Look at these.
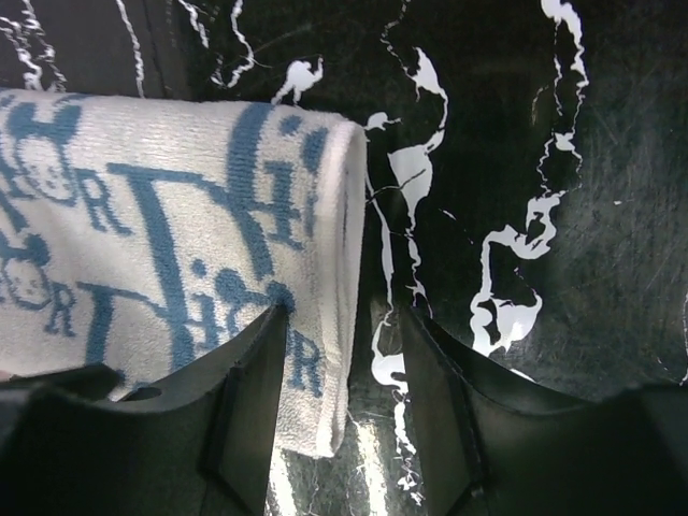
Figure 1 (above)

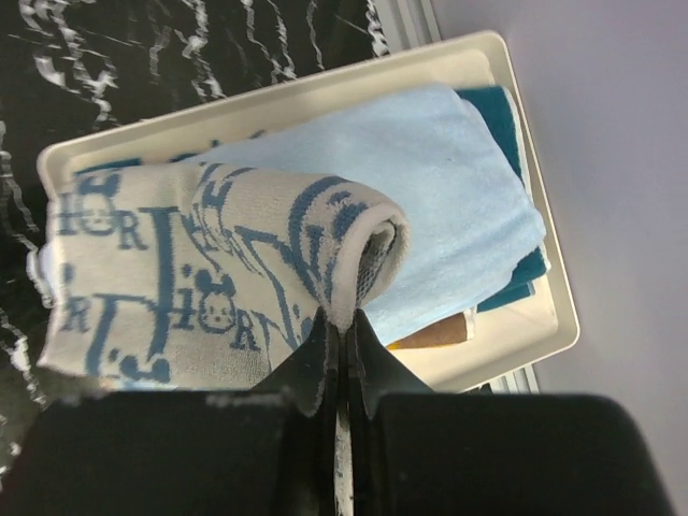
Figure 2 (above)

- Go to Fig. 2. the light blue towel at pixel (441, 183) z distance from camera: 30.1 centimeters
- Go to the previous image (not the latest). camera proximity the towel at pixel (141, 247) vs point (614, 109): point (614, 109)
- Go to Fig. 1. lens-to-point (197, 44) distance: 14.5 centimeters
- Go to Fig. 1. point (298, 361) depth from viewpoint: 15.4 centimeters
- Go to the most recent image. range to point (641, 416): 35.3 centimeters
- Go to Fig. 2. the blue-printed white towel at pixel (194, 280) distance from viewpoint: 24.9 centimeters
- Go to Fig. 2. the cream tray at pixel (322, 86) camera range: 34.0 centimeters
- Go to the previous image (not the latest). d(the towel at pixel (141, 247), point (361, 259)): 8.1 centimeters
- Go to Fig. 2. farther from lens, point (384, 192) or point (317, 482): point (384, 192)
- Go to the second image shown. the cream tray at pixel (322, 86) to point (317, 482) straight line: 33.0 centimeters
